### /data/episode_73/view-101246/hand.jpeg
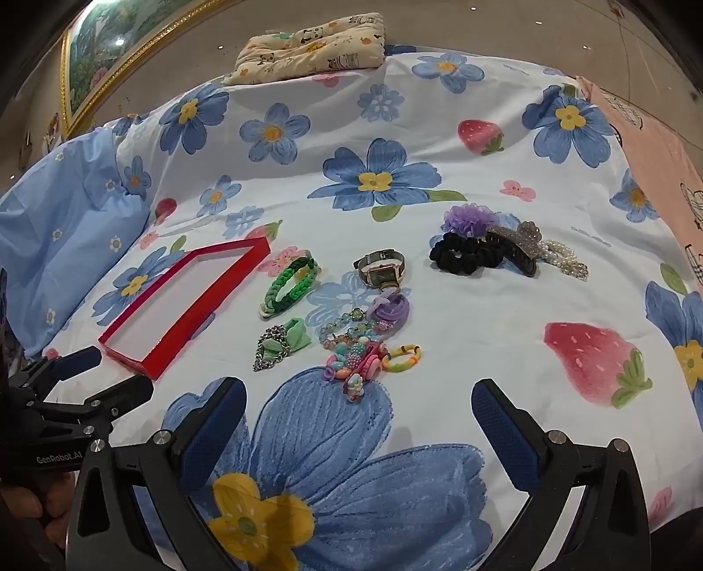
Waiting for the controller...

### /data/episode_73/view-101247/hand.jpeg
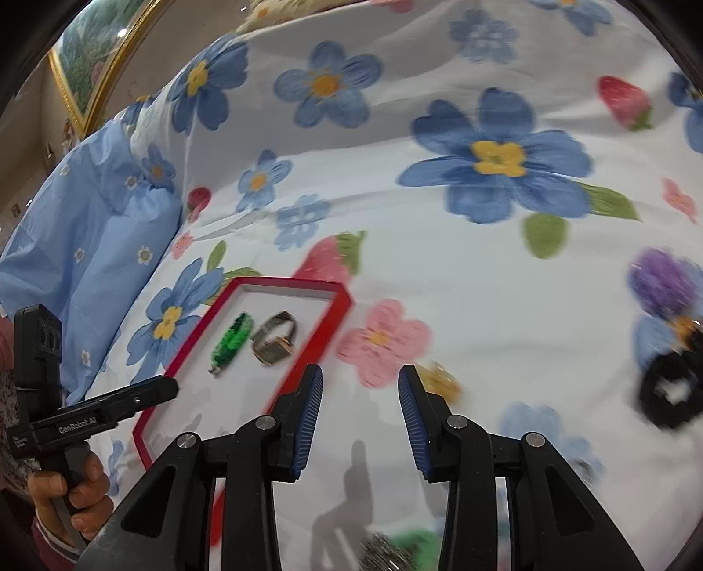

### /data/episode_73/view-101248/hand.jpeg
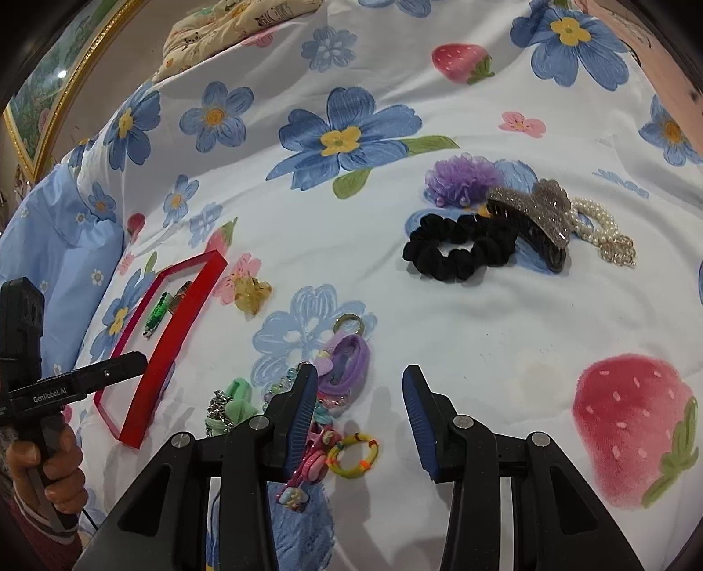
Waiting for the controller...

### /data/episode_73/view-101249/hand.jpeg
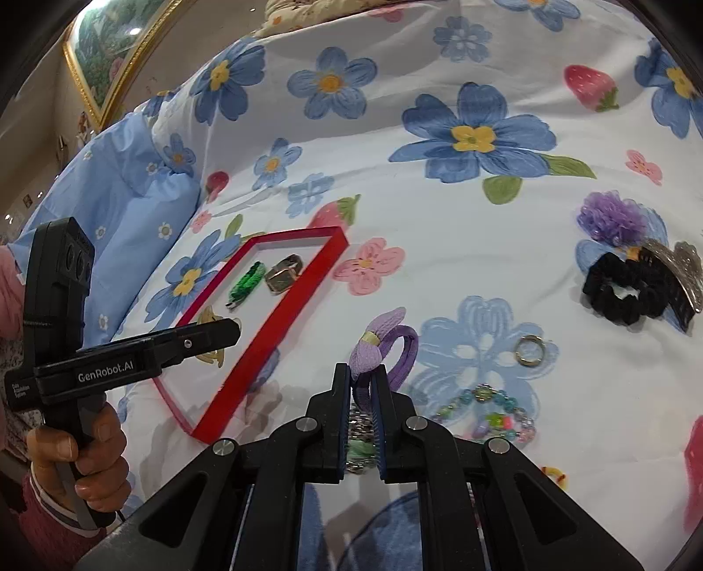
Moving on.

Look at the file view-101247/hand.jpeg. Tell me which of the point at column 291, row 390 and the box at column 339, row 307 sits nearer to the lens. the point at column 291, row 390
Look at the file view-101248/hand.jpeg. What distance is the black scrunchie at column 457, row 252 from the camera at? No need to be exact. around 18 cm
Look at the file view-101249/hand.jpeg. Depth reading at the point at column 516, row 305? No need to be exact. around 19 cm
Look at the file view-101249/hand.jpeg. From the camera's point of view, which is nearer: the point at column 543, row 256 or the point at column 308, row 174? the point at column 543, row 256
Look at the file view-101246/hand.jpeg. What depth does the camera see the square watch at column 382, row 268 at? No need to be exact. around 30 cm
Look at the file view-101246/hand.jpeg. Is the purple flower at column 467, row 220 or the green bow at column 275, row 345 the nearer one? the green bow
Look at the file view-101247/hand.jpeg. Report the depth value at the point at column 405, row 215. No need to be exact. around 31 cm
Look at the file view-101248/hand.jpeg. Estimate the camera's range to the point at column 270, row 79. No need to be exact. around 38 cm
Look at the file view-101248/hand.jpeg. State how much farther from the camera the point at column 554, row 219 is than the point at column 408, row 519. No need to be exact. around 5 cm
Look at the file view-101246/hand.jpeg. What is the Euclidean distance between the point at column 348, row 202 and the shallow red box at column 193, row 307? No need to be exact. around 34 cm
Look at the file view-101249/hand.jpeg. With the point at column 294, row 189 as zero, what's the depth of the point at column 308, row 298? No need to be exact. around -20 cm
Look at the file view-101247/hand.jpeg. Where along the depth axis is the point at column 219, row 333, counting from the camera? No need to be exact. around 34 cm
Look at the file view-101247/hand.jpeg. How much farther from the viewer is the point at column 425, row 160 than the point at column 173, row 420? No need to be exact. around 9 cm
